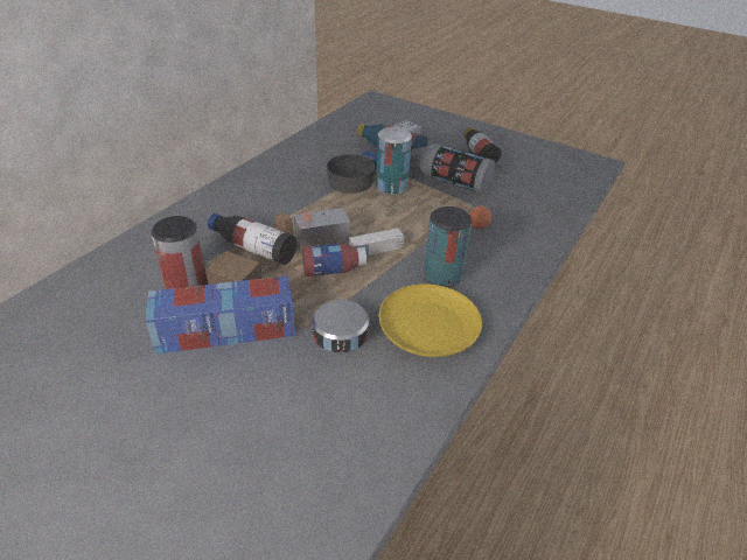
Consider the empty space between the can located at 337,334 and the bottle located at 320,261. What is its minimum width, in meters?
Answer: 0.08
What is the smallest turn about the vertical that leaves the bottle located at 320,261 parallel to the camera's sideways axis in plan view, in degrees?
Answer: 11
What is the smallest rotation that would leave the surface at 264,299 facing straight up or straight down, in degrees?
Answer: 1
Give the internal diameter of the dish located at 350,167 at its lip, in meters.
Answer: 0.10
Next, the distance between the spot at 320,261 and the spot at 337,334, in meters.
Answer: 0.16
